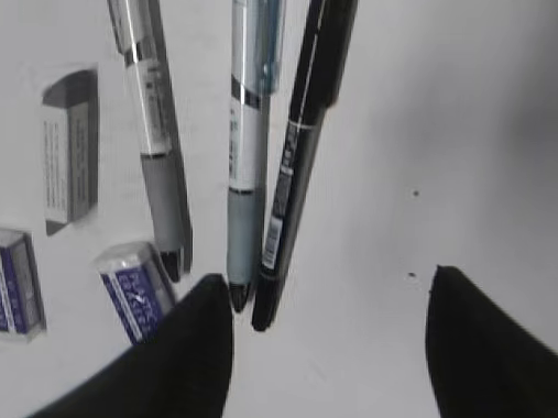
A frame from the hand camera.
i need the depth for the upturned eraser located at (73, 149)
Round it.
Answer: 19 cm or so.
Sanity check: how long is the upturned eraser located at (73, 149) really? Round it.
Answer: My estimate is 6 cm.
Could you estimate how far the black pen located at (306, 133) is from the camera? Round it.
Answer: 19 cm.
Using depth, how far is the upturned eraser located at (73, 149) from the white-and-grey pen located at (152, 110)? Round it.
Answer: 3 cm
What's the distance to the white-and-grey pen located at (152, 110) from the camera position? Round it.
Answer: 19 cm, roughly.
